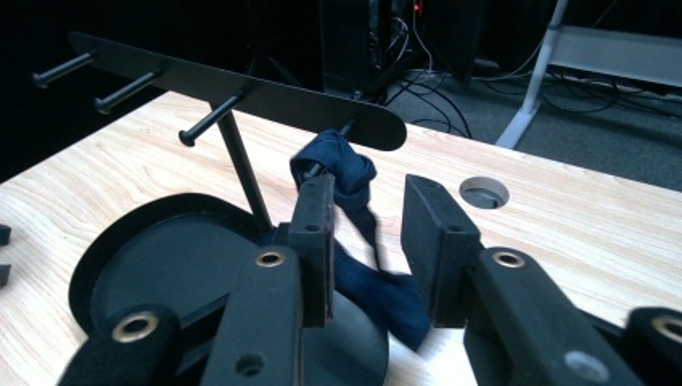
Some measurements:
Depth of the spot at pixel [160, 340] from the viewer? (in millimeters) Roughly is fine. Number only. 54
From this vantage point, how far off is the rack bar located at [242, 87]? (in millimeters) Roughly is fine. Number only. 180
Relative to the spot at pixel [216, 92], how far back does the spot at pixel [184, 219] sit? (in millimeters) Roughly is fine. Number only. 180
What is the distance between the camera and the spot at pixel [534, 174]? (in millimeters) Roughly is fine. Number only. 376
